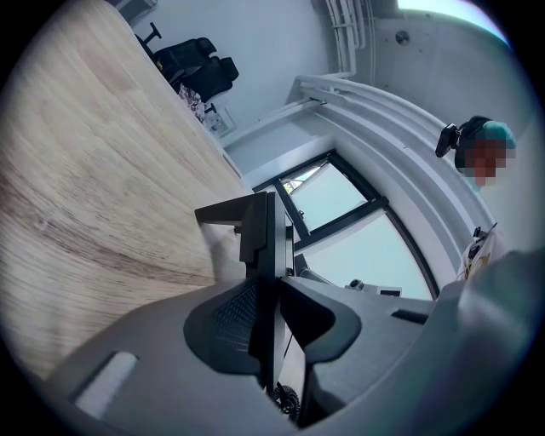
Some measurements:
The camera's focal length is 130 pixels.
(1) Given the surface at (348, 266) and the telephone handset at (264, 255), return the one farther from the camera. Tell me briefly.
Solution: The surface at (348, 266) sits farther back.
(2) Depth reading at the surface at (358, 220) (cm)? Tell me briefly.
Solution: The camera is 108 cm from the surface at (358, 220).
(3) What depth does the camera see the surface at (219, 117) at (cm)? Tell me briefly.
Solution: Around 137 cm.
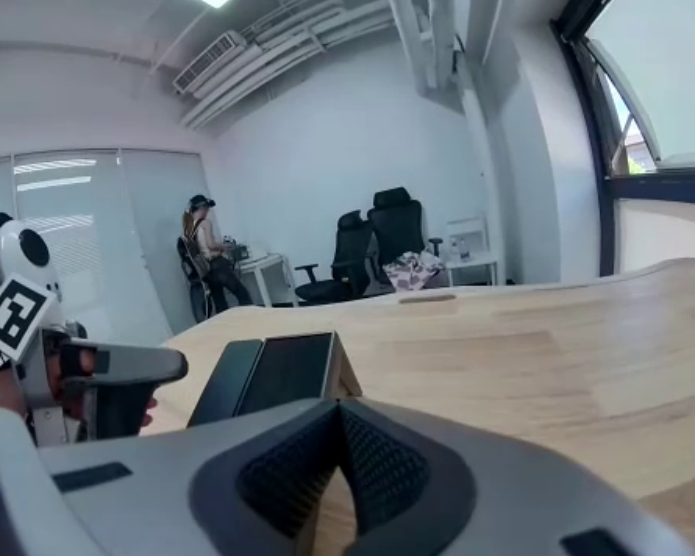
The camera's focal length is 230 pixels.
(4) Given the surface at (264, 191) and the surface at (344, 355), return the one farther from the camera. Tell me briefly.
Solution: The surface at (264, 191) sits farther back.
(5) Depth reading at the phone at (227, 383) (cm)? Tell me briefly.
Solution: The camera is 18 cm from the phone at (227, 383).
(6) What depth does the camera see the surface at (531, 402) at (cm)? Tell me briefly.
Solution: Around 17 cm.
